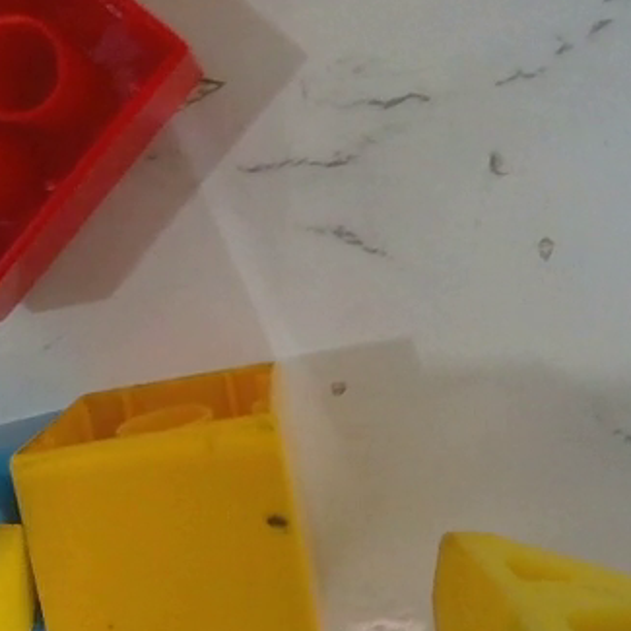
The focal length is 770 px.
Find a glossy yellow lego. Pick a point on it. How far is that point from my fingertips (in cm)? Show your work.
Where the fingertips would meet: at (235, 569), depth ~ 9.3 cm
Glossy yellow lego: at (156, 490), depth ~ 8.7 cm
Ahead = object depth - fingertip depth = 8.7 - 9.3 = -0.6 cm
Right of the fingertips ~ -0.9 cm
Down from the fingertips ~ -1.2 cm
Straight-line distance = sqrt(ahead**2 + right**2 + down**2) = sqrt((-0.6)**2 + (-0.9)**2 + (-1.2)**2) = 1.6 cm
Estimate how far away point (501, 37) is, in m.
0.111
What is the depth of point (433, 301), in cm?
11.5
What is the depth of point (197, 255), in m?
0.117
